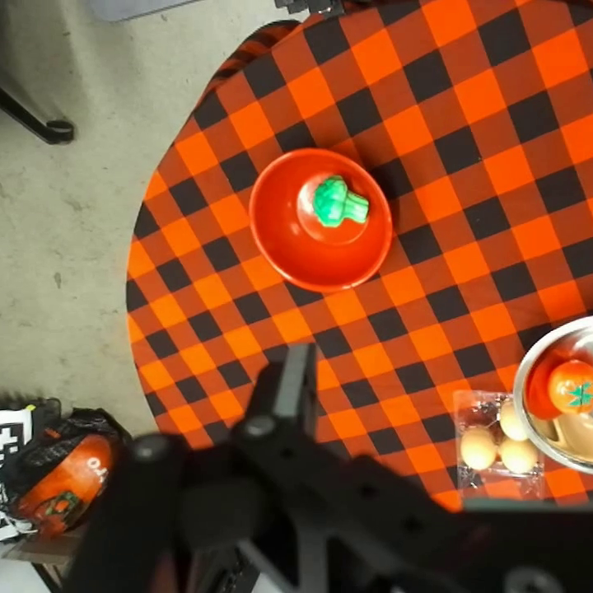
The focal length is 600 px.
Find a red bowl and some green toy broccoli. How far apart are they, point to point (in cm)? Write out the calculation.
Red bowl: pixel (327, 260), depth: about 70.8 cm
Green toy broccoli: pixel (338, 204), depth: about 62.3 cm
Difference across the image: about 5.5 cm
Depth difference = 70.8 - 62.3 = 8.5 cm
Straight-line distance = sqrt(difference across the image^2 + depth difference^2) = sqrt(5.5^2 + 8.5^2) = 10.1 cm
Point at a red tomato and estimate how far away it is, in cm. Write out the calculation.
Position in the image: (572, 380)
Opposite edges: (574, 360), (574, 413)
Span in pixels = 413 - 360 = 53 px
Actual span: about 5.7 cm
Distance = focal length * actual span / span in pixels = 600 * 5.7 / 53 = 64.5 cm
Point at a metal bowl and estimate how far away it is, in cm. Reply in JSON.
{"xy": [590, 441], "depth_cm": 68.6}
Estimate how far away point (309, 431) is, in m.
0.126
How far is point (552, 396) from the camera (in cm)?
65.8
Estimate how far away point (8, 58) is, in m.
1.577
